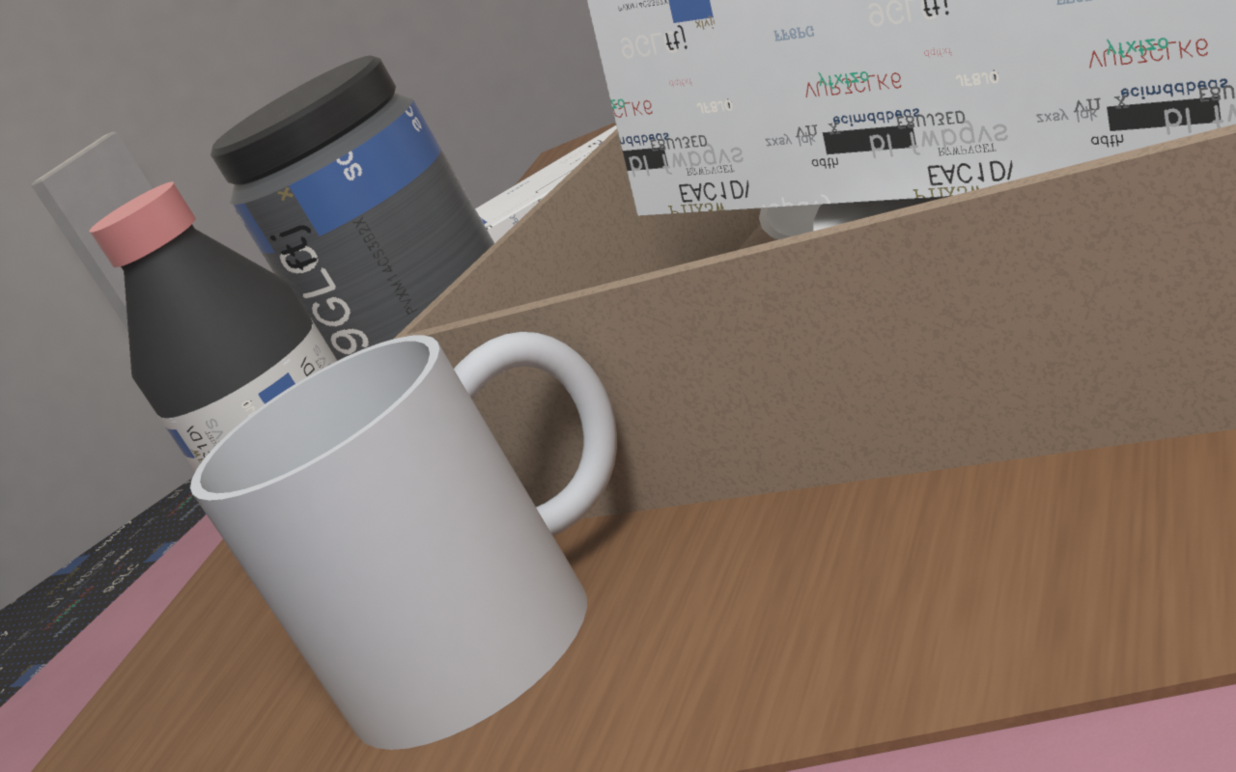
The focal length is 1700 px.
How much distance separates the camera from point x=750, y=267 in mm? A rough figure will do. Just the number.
456
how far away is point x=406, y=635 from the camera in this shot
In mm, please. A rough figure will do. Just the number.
454
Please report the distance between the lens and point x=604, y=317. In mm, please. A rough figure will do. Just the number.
492
